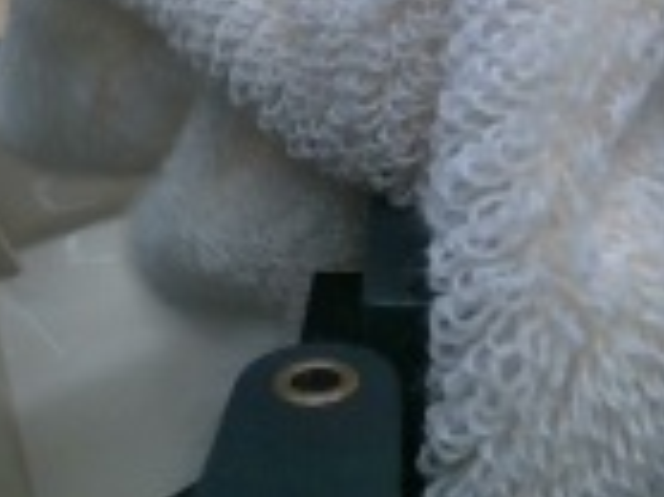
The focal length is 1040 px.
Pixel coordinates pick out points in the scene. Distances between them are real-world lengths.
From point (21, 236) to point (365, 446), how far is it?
0.313 m

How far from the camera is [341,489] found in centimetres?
6.4

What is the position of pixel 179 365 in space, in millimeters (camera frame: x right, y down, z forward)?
(-49, 37, 348)

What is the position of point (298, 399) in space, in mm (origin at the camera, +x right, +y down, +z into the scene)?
(-2, 10, 73)

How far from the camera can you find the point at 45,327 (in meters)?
0.355

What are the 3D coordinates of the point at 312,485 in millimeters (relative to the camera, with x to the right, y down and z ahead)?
(-1, 14, 65)

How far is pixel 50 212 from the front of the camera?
36.3 centimetres

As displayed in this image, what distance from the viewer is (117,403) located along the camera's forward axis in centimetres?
34.2

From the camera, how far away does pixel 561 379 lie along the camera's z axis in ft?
0.252

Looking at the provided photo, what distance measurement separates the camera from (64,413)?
340mm

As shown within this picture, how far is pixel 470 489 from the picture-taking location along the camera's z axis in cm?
7.7

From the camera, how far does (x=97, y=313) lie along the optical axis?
0.358 metres

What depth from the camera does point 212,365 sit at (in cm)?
34.7

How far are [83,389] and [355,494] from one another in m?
0.293
